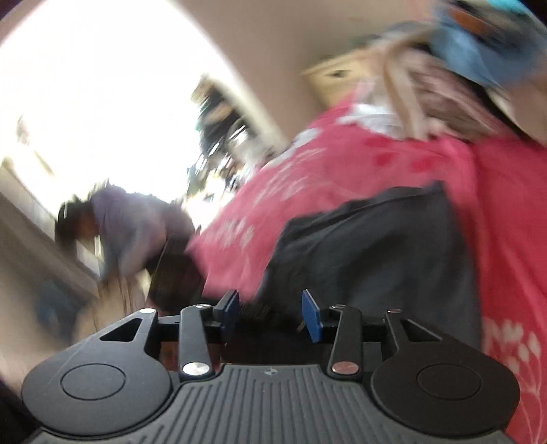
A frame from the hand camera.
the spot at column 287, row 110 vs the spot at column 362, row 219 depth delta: 128.8cm.
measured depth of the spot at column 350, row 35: 127.3cm.
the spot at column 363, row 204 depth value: 29.6cm.
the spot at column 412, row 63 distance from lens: 29.3cm.
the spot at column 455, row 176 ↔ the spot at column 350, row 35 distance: 162.6cm.
